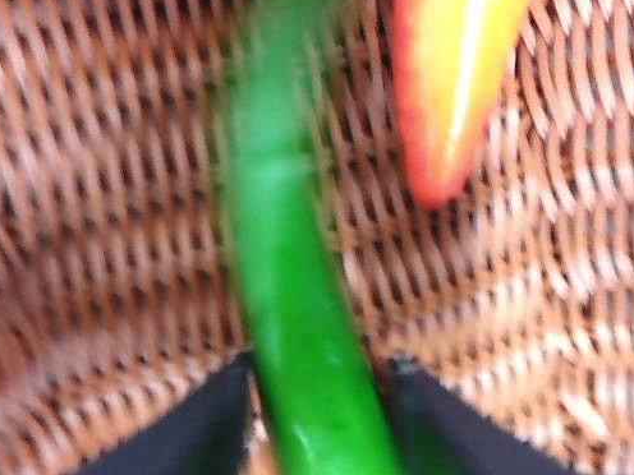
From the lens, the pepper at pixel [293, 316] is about 12.2 centimetres away.
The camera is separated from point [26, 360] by 13.9 centimetres.
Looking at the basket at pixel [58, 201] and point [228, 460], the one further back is the basket at pixel [58, 201].
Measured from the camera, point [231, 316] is 14.6 centimetres away.
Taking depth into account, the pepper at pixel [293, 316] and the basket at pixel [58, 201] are 6.5 centimetres apart.
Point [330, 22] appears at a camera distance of 14.7 centimetres.
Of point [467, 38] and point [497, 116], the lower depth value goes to point [467, 38].
